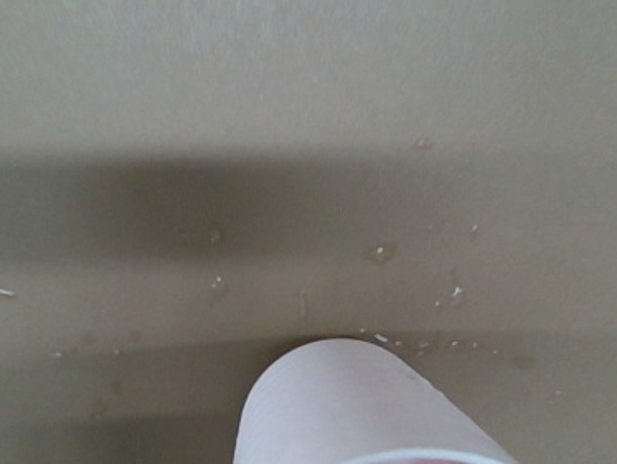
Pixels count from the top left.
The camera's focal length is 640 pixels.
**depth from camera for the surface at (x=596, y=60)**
18.3 cm or so.

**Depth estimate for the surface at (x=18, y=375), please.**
18.1 cm from the camera.

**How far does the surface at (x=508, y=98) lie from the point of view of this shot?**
Somewhere near 18.2 cm.

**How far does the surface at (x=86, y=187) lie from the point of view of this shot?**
17.1 cm.

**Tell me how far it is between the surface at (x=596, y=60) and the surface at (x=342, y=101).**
Looks like 7.2 cm.

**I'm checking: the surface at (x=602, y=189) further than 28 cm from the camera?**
no

